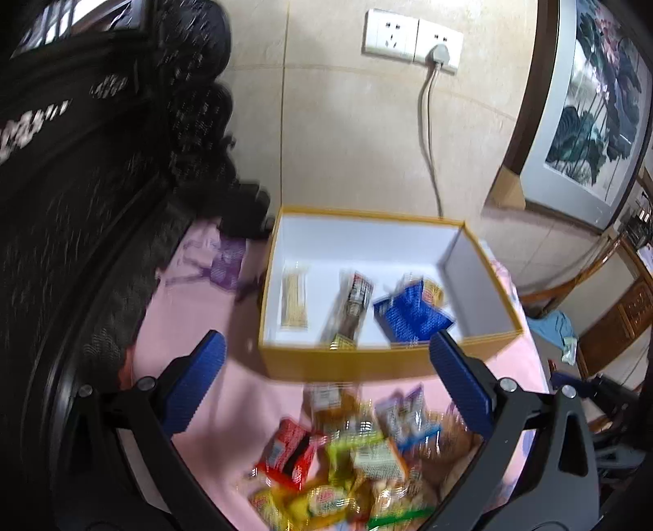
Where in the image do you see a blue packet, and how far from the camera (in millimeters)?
(410, 315), 343 millimeters

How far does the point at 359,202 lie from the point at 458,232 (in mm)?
219

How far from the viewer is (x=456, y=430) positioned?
0.236 meters

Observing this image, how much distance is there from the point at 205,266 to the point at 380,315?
322 mm

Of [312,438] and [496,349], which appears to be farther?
[496,349]

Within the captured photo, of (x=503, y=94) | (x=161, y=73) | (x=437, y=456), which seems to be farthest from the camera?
(x=503, y=94)

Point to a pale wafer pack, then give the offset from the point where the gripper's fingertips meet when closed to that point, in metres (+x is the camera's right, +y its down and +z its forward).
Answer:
[295,300], offset (-0.049, 0.031, 0.266)

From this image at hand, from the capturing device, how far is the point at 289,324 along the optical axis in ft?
1.196

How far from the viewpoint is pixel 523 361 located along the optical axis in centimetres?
33.1

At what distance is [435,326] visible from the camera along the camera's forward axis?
0.322 metres

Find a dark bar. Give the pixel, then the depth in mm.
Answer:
(350,311), 369 mm

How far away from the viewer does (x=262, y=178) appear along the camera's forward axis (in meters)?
0.488

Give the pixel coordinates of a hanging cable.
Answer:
[429,135]

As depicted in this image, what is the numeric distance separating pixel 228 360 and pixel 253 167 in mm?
362

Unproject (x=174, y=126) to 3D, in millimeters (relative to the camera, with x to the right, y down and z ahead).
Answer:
(-250, -221, 317)

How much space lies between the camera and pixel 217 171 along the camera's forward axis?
15.26 inches

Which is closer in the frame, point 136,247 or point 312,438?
point 312,438

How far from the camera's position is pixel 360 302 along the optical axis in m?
0.378

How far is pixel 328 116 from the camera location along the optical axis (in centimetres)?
39.8

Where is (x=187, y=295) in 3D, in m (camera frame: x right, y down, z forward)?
(-0.236, 0.061, 0.379)

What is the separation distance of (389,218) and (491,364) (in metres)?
0.311
